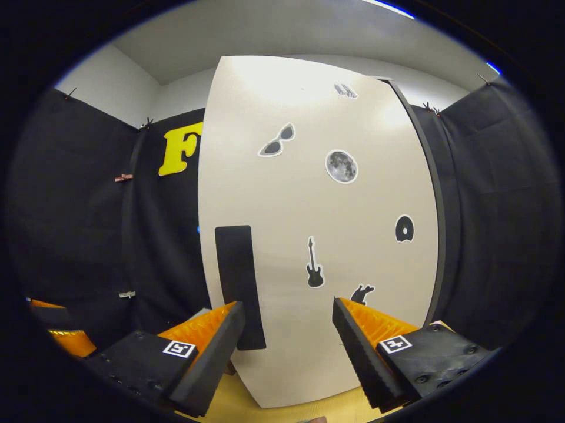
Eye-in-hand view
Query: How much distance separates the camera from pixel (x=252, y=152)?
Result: About 22.0 centimeters
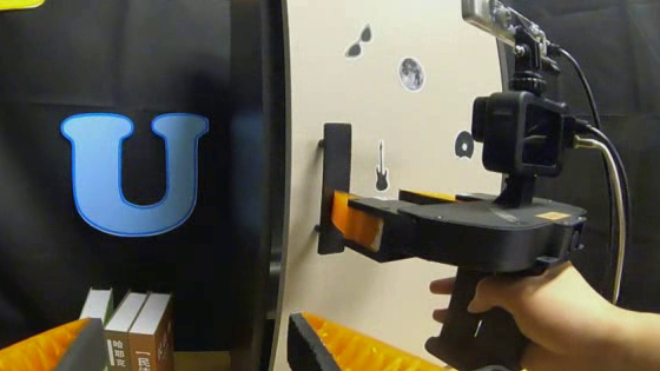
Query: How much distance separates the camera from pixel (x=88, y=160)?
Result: About 66.4 centimeters
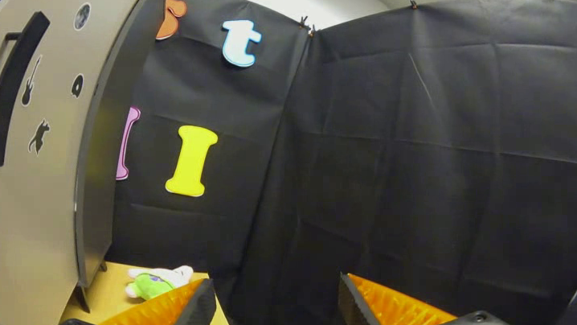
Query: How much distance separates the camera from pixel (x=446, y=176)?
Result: About 61.7 centimeters
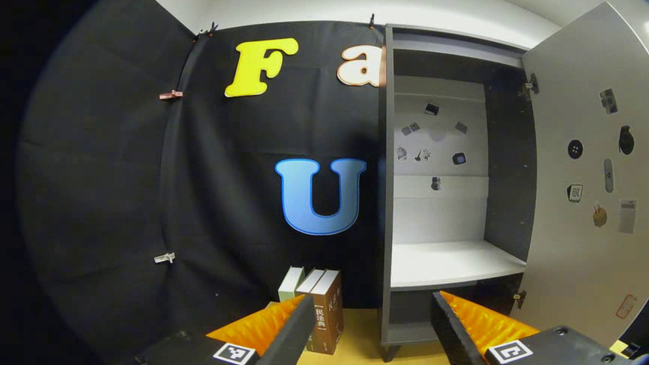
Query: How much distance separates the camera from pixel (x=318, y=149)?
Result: About 85.3 centimeters
